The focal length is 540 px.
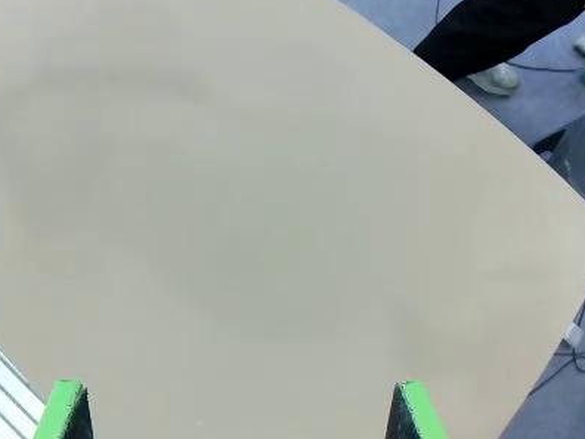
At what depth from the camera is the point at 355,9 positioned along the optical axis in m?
1.716

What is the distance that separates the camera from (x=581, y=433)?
4.638ft

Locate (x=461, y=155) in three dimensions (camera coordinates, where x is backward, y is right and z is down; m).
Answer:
(-0.625, 0.206, -0.077)

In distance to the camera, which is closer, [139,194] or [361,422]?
[361,422]

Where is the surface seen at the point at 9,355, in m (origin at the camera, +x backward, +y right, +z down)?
(-0.515, -0.308, 0.149)

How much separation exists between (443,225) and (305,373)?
22.9 centimetres

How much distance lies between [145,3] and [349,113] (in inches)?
11.85

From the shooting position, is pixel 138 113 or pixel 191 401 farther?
pixel 138 113

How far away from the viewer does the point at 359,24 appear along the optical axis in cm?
66.1

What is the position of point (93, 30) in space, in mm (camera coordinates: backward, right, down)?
(-627, -251, -246)

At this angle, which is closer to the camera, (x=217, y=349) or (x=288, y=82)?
(x=217, y=349)

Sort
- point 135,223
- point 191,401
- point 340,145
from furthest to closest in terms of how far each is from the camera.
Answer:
point 340,145 → point 135,223 → point 191,401

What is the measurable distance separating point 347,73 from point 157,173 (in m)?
0.260

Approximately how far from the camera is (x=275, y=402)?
0.532m

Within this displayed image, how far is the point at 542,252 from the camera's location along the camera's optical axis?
0.604 metres

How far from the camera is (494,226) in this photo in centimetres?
60.5

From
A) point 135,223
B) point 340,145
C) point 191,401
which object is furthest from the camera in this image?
point 340,145

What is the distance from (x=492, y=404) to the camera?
55.2 centimetres

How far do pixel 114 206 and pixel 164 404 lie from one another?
22.3cm

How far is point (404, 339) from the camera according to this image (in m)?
0.562

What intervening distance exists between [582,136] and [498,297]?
0.823 meters

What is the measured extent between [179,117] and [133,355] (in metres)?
0.274

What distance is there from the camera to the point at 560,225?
61.6 centimetres
